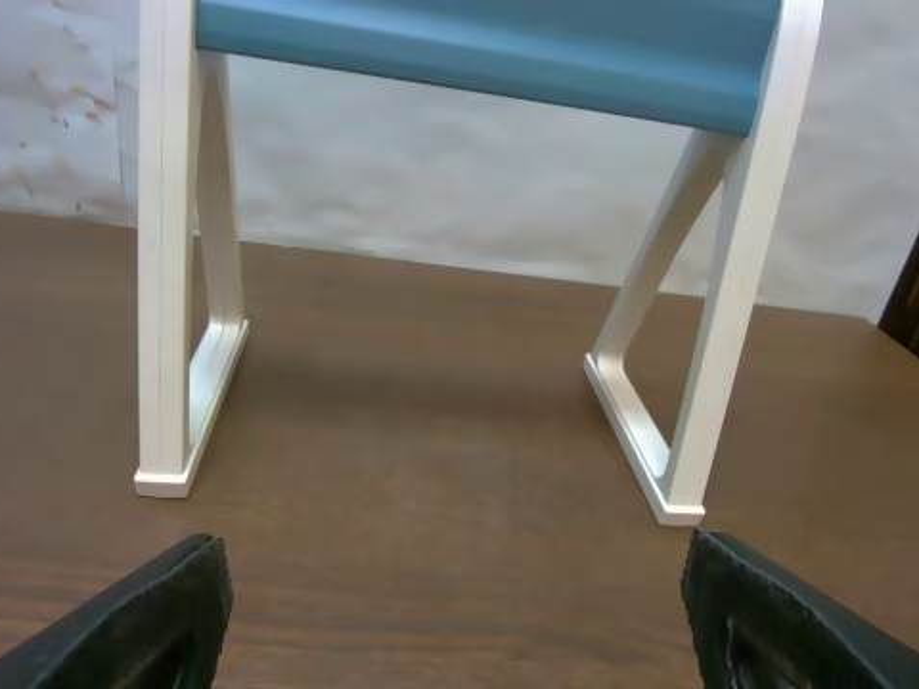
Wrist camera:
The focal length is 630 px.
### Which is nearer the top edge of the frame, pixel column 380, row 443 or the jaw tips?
Pixel column 380, row 443.

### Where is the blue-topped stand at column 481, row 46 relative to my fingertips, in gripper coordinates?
6 mm right / 60 mm up / 238 mm forward.

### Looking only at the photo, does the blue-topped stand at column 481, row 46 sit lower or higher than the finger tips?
Higher.

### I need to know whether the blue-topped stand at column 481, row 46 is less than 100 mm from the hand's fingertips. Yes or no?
No.

